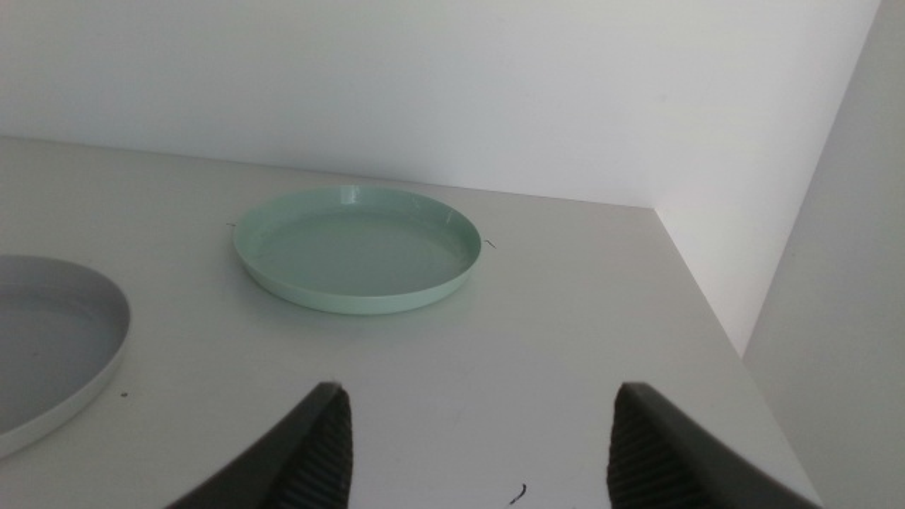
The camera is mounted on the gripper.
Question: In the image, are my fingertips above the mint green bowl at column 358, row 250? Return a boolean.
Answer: False

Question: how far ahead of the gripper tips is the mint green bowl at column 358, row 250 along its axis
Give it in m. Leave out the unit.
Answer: 0.366

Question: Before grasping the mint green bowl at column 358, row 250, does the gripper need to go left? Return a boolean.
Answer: True

